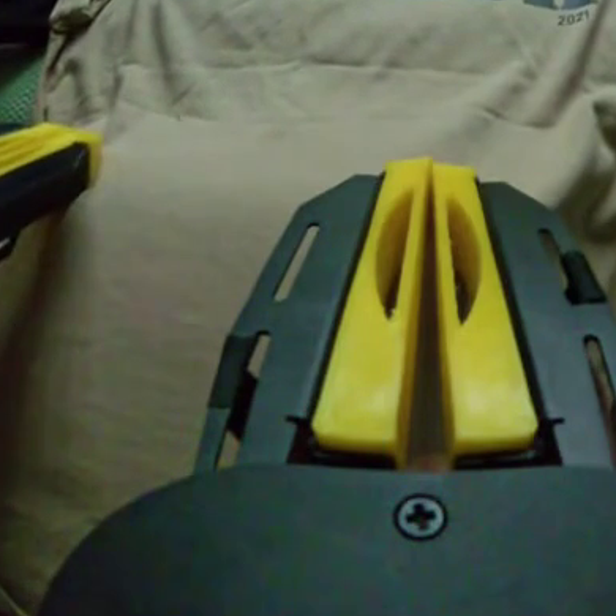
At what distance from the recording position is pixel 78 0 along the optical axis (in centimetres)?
38.0

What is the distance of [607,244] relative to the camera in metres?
0.233

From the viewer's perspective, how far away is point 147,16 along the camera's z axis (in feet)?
1.216

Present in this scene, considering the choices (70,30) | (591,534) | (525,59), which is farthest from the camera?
(70,30)

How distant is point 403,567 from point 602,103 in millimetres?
311

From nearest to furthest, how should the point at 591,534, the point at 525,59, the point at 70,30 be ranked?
the point at 591,534
the point at 525,59
the point at 70,30

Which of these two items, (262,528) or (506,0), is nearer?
(262,528)

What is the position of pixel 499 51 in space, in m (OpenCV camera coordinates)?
(0.138, -0.190, 0.270)

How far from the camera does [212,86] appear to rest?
1.081ft

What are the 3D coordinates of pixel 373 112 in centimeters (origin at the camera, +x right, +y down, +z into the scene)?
(4.2, -13.5, 28.7)

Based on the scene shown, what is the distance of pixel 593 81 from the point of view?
243 millimetres

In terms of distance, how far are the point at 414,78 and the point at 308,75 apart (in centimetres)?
8.2

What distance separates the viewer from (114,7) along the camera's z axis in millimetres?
388

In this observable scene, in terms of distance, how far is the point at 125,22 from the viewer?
1.240 feet

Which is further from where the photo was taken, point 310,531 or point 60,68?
point 60,68

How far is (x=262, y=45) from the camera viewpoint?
325 mm

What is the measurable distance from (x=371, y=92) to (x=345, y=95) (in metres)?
0.020

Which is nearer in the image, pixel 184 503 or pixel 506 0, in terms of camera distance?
pixel 184 503

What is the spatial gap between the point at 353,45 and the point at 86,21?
302 millimetres

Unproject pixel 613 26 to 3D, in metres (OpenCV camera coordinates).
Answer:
(0.236, -0.217, 0.241)

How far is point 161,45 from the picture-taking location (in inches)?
14.06

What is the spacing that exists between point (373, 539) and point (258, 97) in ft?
1.063
